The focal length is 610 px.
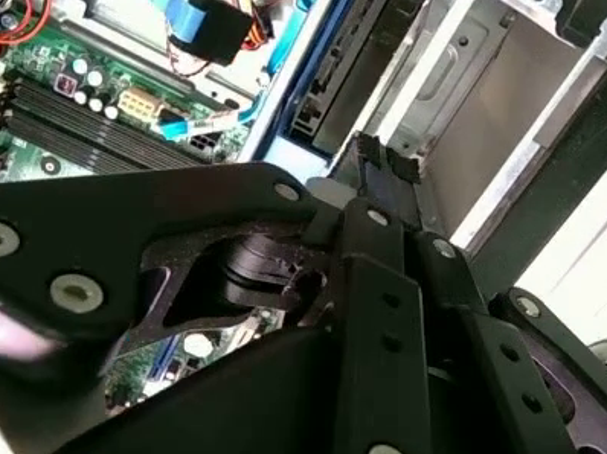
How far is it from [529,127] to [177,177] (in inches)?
5.18

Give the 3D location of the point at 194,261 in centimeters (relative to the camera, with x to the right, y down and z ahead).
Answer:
(-1.9, 0.6, 11.1)

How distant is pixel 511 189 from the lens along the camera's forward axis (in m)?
0.194

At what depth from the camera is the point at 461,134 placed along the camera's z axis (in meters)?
0.316

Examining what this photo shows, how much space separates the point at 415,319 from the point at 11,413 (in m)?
0.054

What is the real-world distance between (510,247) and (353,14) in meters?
0.093

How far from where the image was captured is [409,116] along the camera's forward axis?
0.355 metres

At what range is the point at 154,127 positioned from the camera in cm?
35.0

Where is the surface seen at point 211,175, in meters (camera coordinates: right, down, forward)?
(-0.016, -0.009, 0.106)

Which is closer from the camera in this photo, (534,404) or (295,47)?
(534,404)

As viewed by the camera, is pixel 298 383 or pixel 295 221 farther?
pixel 295 221

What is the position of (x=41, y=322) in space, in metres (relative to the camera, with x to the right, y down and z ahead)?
(-0.028, 0.010, 0.066)

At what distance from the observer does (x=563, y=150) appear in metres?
0.182

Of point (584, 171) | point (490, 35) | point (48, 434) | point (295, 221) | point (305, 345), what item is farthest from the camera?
point (490, 35)

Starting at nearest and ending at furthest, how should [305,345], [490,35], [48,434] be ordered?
1. [48,434]
2. [305,345]
3. [490,35]

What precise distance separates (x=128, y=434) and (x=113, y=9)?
31.8 centimetres

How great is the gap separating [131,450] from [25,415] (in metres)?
0.014

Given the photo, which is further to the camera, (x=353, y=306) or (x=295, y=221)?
(x=295, y=221)

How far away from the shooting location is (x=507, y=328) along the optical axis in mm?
100

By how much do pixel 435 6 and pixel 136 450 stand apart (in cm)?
16.7

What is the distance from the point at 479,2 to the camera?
31.9 centimetres

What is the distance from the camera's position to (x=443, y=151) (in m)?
0.334

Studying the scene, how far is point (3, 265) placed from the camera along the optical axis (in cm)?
7.0
